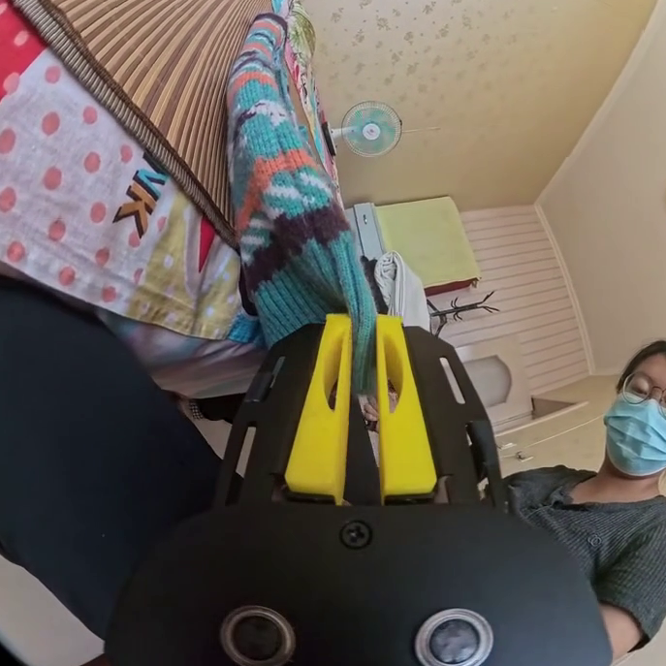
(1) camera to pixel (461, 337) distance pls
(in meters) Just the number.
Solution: 3.04
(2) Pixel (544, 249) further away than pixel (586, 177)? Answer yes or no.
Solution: yes
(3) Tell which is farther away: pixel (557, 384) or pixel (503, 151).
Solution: pixel (557, 384)
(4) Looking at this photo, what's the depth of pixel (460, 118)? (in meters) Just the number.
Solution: 1.81
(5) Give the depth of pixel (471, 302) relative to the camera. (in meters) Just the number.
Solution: 3.04
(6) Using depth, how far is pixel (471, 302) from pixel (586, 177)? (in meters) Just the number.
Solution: 2.11
